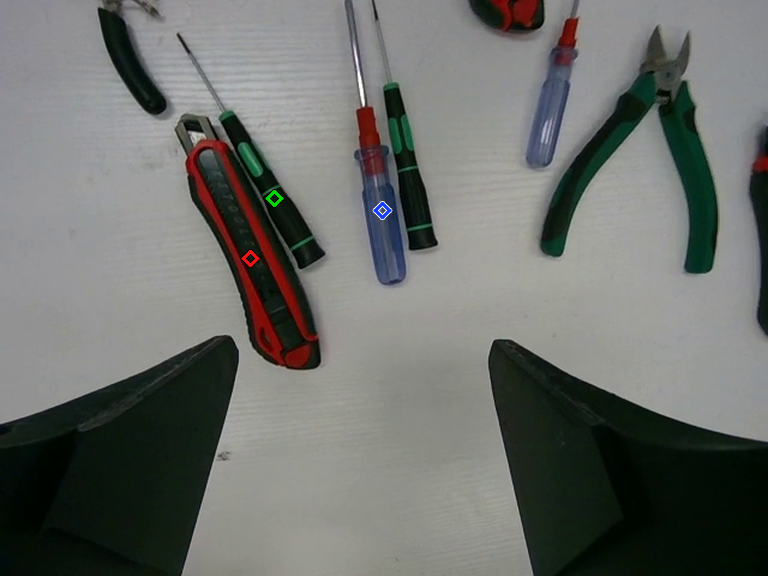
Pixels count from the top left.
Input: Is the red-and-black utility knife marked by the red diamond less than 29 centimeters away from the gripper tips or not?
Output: yes
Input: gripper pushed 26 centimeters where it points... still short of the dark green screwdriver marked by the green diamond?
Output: no
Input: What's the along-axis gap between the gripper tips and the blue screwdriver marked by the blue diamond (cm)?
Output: 13.0 centimeters
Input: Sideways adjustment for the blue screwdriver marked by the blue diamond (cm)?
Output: right 0.7 centimeters
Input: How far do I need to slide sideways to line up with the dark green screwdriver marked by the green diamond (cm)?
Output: left 5.5 centimeters
